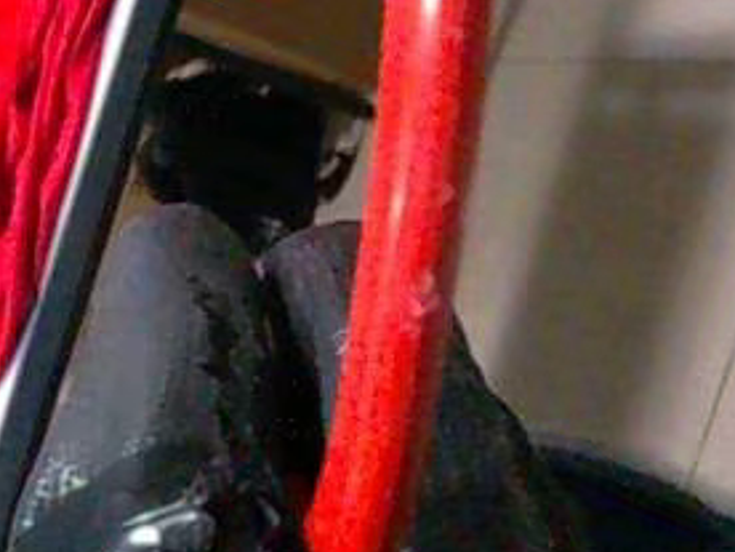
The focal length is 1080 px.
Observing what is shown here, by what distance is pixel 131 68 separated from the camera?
0.47m

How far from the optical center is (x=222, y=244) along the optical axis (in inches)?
3.11

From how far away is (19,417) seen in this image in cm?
47.3

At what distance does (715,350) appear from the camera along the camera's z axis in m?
1.03

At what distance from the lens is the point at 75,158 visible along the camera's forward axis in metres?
0.47

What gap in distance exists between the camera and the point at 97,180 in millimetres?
472

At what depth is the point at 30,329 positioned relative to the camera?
471 mm
